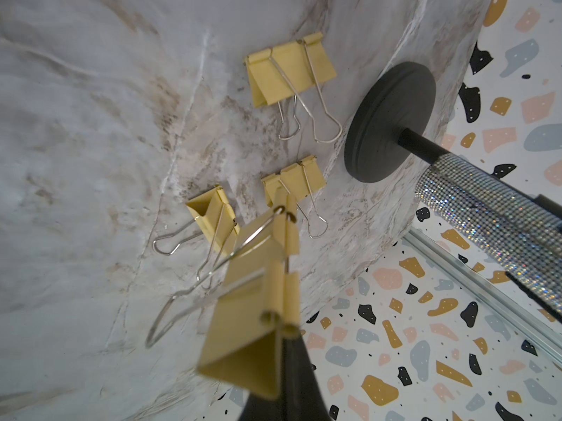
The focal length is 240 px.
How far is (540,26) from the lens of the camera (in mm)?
237

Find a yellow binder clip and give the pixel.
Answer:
(252, 310)

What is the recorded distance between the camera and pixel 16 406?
177 mm

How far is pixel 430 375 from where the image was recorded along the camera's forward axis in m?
0.437

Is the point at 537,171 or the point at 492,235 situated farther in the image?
the point at 537,171

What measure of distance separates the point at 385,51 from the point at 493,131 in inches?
10.03

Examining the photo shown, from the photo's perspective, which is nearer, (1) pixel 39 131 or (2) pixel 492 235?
(1) pixel 39 131

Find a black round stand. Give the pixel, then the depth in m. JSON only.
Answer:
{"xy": [388, 120], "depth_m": 0.206}

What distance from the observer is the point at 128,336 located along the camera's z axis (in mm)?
202

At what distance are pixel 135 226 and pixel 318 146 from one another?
0.486 ft

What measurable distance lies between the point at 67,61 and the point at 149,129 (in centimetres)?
3.7

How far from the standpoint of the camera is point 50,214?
12.1cm

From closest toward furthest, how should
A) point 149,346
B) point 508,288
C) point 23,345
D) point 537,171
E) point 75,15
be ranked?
point 75,15, point 23,345, point 149,346, point 537,171, point 508,288

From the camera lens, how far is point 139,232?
6.06 inches

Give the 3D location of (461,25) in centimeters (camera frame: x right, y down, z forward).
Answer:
(17.4, -16.6, 22.1)

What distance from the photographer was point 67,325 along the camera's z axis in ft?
0.534

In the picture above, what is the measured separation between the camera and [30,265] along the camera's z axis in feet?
0.423

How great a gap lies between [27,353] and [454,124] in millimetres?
524

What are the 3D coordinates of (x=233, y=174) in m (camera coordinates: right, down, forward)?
(-0.034, -0.024, 0.170)
